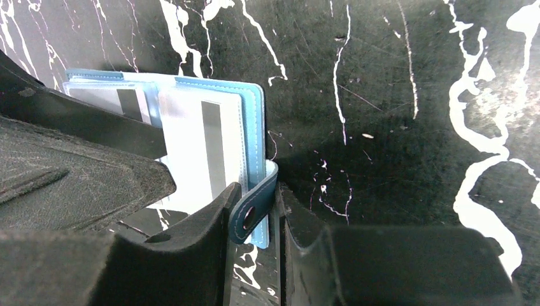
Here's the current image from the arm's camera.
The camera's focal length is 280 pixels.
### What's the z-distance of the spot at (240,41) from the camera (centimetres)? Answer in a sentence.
It's about 12.7 cm away.

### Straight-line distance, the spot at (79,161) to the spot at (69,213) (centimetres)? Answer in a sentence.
The distance is about 1.9 cm.

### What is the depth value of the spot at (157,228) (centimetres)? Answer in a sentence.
The spot at (157,228) sits about 25.4 cm away.

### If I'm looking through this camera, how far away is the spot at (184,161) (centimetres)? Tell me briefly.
Estimated at 17.3 cm.

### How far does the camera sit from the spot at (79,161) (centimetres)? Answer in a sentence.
I'd say 9.3 cm.

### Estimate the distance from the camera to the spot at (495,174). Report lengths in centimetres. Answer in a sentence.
That's 9.7 cm.

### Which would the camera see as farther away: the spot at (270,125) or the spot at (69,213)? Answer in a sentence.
The spot at (270,125), it's more distant.

